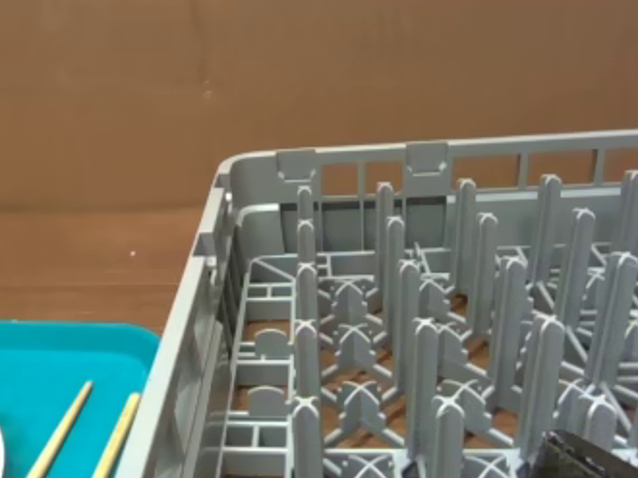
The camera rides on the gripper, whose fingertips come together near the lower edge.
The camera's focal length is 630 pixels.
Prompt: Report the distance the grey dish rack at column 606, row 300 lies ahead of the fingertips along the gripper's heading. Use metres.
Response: 0.204 metres.

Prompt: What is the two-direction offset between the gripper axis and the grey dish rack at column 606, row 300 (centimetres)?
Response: Right: 19.1 centimetres and down: 9.3 centimetres.

